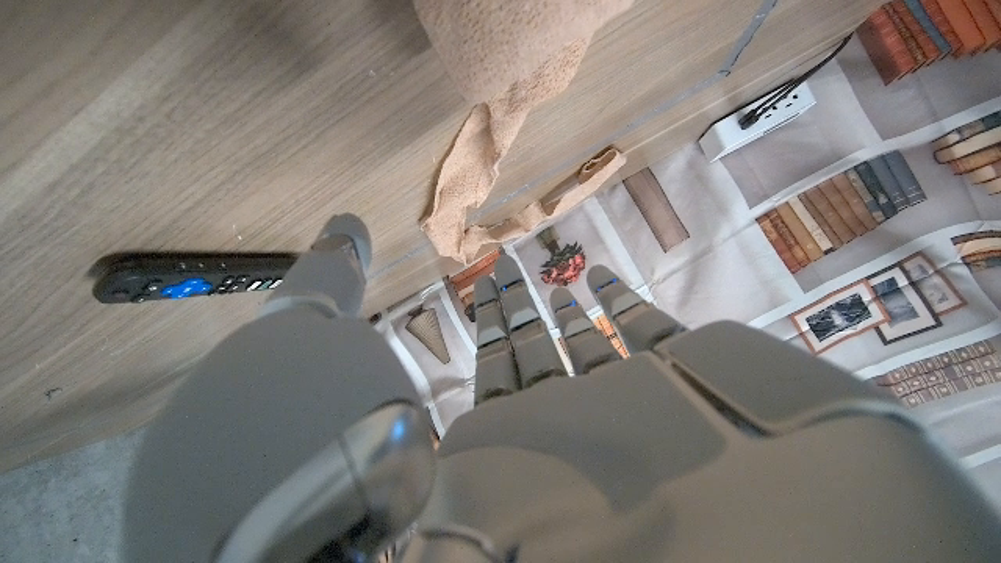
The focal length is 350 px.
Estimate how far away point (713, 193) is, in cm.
62.5
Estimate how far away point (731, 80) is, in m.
0.422
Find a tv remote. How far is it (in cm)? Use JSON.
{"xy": [154, 276], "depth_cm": 22.1}
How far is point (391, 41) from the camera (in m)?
0.163
